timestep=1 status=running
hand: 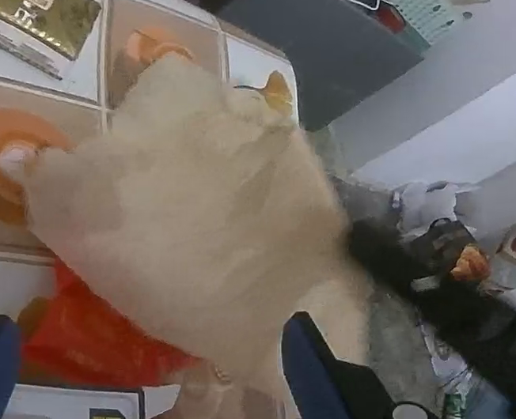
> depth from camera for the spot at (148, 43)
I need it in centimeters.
It's 31.8 cm away.
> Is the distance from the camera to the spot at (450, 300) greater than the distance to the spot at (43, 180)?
No
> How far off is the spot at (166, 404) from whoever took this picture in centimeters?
Around 17.2 cm.
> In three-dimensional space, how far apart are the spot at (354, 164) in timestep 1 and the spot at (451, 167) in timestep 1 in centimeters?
Around 36.7 cm.
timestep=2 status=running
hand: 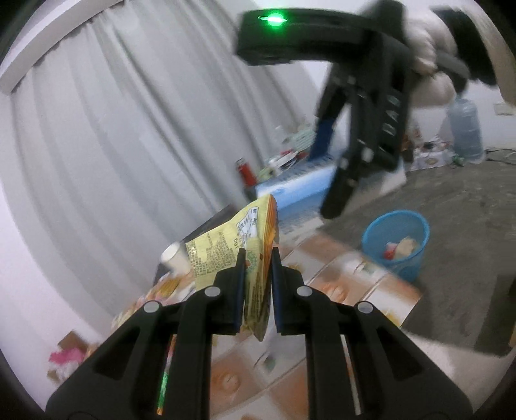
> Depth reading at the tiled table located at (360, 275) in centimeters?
Estimated at 25.1 cm.
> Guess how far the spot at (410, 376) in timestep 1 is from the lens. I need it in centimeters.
About 128.4 cm from the camera.
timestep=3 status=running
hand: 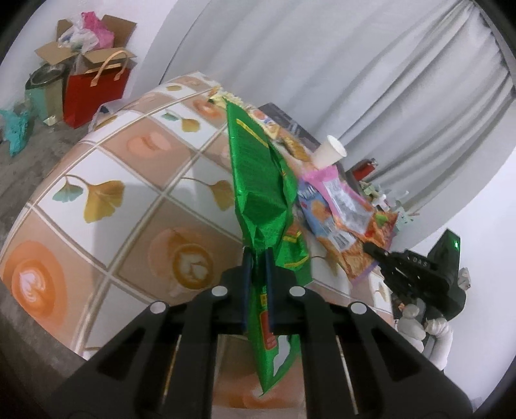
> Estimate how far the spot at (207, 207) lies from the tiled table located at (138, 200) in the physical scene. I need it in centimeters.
My estimate is 7.6 cm.
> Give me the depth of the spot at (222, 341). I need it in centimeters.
13.0 cm or so.
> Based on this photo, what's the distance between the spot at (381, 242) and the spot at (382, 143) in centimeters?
Best guess: 119.3 cm.
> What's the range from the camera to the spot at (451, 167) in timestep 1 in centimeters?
I'd say 151.8 cm.
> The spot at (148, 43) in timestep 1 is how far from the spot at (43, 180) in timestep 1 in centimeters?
That's roughly 15.2 cm.
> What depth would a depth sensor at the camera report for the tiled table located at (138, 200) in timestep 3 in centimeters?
I'd say 15.8 cm.
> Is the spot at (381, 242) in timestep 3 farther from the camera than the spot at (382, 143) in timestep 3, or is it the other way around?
Farther: the spot at (382, 143) in timestep 3
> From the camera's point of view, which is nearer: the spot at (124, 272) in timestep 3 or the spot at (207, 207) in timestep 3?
It looks like the spot at (124, 272) in timestep 3 is nearer.
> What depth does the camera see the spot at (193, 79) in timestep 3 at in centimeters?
I'd say 42.2 cm.
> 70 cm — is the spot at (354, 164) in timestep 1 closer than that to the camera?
No
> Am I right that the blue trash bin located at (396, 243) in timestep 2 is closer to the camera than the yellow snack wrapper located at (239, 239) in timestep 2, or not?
No
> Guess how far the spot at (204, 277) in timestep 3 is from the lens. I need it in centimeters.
I'd say 15.9 cm.
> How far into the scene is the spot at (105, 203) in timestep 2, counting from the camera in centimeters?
Depth: 97.1 cm.
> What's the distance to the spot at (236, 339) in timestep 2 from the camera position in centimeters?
Around 26.3 cm.
